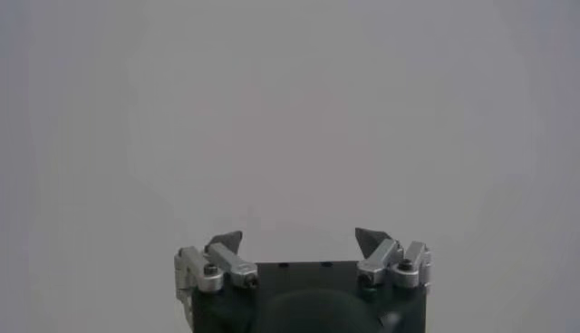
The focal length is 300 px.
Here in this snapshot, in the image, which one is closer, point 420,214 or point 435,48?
point 420,214

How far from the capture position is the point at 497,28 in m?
0.47

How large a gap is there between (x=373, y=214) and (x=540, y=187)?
0.23 m

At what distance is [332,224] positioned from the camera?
16.42 inches

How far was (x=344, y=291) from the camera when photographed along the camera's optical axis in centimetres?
14.0

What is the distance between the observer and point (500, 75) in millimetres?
449

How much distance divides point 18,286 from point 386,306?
0.55 metres

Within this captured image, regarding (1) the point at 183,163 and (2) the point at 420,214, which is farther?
(1) the point at 183,163

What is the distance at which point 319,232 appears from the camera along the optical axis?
41.6 cm

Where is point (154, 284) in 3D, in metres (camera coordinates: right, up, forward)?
(-0.193, -0.158, 0.415)

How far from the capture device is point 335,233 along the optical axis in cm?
41.3

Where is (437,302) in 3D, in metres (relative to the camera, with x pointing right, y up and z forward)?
(0.185, -0.167, 0.378)

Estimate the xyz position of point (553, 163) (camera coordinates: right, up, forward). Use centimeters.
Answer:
(36.7, 1.2, 41.5)

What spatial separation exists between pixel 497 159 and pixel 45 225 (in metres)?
0.68

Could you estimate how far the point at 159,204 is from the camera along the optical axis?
0.45 m

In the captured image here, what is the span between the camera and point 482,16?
0.47 m

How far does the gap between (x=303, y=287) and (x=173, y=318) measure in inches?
13.25

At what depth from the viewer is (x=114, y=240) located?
1.442ft

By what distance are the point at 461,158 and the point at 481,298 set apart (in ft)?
0.61

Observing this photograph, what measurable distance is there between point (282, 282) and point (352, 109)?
0.36 metres
